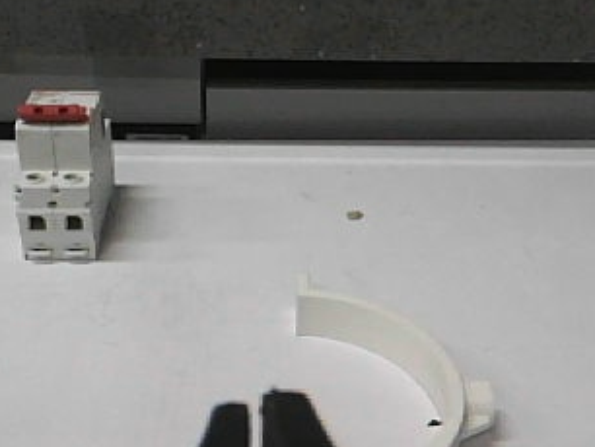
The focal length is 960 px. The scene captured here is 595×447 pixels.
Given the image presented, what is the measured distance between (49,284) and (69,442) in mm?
107

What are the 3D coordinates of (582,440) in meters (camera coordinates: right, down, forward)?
(0.108, 0.082, 0.371)

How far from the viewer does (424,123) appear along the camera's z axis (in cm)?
59.6

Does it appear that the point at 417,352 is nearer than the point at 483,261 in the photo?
Yes

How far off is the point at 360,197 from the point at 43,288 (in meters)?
0.182

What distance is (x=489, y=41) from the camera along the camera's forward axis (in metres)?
0.542

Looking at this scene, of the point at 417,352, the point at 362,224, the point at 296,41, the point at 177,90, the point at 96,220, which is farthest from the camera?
the point at 177,90

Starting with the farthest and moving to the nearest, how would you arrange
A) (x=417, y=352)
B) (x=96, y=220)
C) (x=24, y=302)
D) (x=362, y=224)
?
(x=362, y=224) → (x=96, y=220) → (x=24, y=302) → (x=417, y=352)

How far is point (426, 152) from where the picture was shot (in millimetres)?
579

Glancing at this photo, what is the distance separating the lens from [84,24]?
528mm

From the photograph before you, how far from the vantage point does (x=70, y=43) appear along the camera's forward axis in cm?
53.3

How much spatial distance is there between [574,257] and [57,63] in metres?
0.308

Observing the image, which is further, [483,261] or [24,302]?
[483,261]

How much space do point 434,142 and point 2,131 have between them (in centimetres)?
26.5

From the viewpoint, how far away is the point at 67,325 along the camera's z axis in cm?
42.2

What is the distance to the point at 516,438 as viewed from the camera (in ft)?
1.215

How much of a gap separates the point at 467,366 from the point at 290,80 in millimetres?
241

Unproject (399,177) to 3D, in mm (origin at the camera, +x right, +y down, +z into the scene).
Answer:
(58, -26, 549)

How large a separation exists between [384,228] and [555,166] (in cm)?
12.9

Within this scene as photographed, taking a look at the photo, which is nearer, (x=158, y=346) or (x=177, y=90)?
(x=158, y=346)

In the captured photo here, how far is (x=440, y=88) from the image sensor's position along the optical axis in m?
0.585

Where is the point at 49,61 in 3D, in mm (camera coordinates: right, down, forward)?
(-145, -95, 554)

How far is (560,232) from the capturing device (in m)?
0.503
